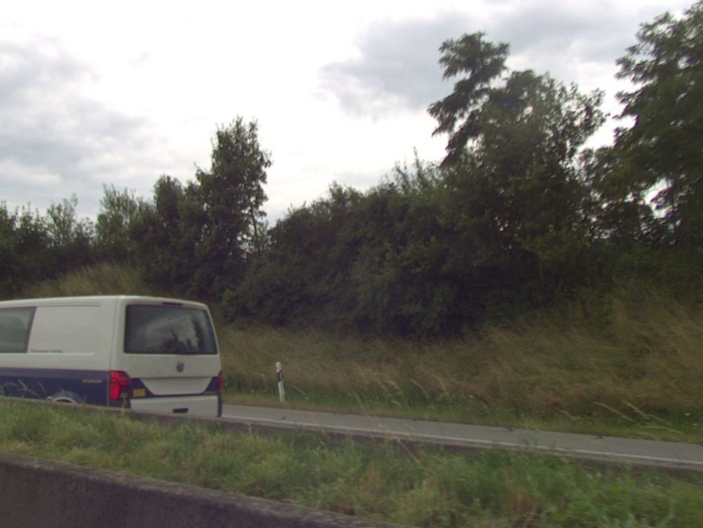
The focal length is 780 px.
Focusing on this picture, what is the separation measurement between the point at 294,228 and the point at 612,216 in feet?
36.0

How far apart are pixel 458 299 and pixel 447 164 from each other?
19.0ft

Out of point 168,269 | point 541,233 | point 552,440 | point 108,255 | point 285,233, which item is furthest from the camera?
point 108,255

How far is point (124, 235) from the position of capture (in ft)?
129

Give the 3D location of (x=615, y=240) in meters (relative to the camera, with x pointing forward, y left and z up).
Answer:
(26.72, -8.28, 0.68)

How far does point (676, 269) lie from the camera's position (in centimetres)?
2319

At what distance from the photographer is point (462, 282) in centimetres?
2392

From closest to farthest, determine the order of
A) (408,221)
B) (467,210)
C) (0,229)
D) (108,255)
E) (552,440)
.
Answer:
1. (552,440)
2. (467,210)
3. (408,221)
4. (108,255)
5. (0,229)

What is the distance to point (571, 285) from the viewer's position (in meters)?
23.7

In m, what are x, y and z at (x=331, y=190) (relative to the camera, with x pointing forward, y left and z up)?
(29.13, 0.80, 2.63)

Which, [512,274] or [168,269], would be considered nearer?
[512,274]

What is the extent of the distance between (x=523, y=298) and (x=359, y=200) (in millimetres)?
6841

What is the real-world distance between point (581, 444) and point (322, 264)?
23.3 m

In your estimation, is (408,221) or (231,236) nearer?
(408,221)

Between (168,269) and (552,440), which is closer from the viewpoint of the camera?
(552,440)

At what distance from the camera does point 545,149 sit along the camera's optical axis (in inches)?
819

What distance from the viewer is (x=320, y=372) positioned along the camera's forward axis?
6551 millimetres

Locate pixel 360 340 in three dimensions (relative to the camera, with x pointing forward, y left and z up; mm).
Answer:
(6471, -63, -611)

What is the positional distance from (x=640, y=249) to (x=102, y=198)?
26997mm

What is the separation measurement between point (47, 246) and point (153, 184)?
9653 millimetres

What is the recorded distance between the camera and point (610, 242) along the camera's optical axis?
79.6ft

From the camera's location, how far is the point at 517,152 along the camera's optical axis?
21771 millimetres

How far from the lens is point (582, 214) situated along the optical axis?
23624mm
